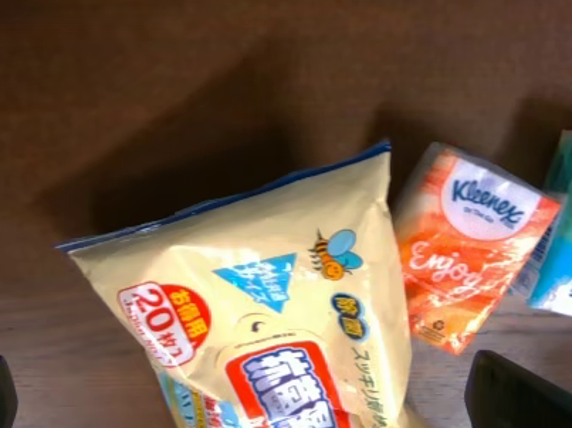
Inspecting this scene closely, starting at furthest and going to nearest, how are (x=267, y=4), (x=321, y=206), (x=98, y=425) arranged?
(x=98, y=425), (x=267, y=4), (x=321, y=206)

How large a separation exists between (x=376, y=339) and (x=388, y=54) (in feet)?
0.380

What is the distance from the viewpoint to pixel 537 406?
7.7cm

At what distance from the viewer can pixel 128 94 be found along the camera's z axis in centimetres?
19.2

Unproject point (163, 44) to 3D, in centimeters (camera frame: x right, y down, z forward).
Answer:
(-5.1, -7.1, 18.9)

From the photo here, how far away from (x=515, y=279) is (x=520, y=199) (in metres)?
0.043

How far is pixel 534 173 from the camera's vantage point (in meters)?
0.213

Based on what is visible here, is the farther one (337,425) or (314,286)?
(337,425)

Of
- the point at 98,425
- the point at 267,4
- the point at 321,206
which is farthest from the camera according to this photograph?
the point at 98,425

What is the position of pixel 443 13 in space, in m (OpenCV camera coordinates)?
(0.064, -0.082, 0.195)

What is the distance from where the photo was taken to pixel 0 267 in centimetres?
20.5

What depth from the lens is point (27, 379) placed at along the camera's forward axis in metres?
0.218

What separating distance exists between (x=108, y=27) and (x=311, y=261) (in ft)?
0.417

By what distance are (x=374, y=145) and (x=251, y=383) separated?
0.376ft

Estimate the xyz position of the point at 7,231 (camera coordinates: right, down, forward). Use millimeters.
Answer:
(-128, 8, 201)

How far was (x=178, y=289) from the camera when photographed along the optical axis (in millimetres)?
177

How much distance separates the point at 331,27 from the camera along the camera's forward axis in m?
0.193

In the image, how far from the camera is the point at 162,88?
0.193 m

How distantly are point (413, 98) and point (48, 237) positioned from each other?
6.85 inches

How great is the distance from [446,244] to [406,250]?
15mm

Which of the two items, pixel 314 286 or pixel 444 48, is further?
pixel 444 48

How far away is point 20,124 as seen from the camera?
0.627 ft

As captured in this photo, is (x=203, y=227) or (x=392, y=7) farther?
(x=392, y=7)
